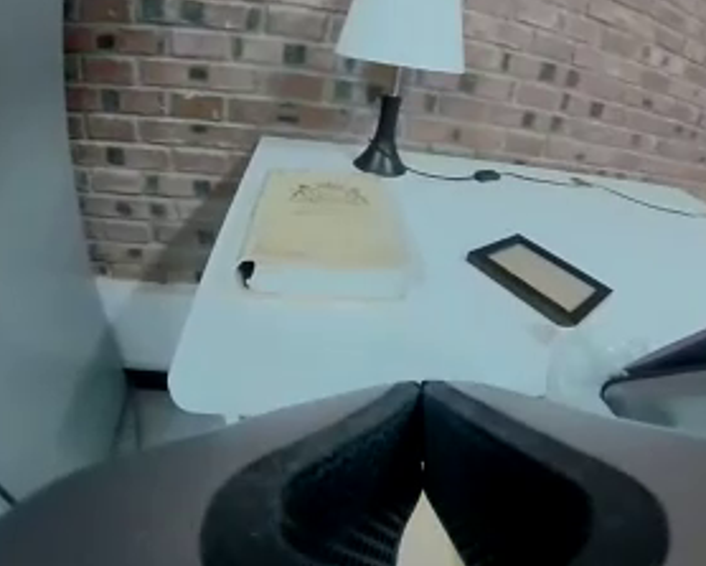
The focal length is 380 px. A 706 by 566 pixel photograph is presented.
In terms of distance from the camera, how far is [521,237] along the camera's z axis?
492 mm

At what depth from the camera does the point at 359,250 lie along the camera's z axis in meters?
0.37

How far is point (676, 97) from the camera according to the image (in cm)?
76.0

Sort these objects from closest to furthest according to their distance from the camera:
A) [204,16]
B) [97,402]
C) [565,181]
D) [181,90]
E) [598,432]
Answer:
[598,432], [204,16], [181,90], [565,181], [97,402]

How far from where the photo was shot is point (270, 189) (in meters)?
0.44

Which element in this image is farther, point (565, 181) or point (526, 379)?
point (565, 181)

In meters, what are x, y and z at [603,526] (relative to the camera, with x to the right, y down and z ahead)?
(0.037, 0.041, 0.050)

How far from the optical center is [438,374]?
1.025 ft

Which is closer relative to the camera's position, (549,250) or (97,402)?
(549,250)

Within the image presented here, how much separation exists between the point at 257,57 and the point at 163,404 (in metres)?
0.93

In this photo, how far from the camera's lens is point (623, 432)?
0.235ft

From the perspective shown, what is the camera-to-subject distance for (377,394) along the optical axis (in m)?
0.11

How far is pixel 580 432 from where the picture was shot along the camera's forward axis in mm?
76

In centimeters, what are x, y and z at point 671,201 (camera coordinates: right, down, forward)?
(84.6, -18.5, 79.8)

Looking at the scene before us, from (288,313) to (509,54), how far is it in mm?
712

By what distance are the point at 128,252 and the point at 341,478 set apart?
94.1 cm

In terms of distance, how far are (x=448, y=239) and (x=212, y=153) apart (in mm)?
526

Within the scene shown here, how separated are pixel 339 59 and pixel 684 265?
738mm

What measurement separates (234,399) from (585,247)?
52.0 centimetres

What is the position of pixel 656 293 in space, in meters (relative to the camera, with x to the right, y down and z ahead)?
(0.415, 0.031, 0.439)

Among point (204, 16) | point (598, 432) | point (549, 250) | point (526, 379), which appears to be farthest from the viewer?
point (204, 16)

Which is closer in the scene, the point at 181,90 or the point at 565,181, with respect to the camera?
the point at 181,90

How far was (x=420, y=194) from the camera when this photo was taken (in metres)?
0.60
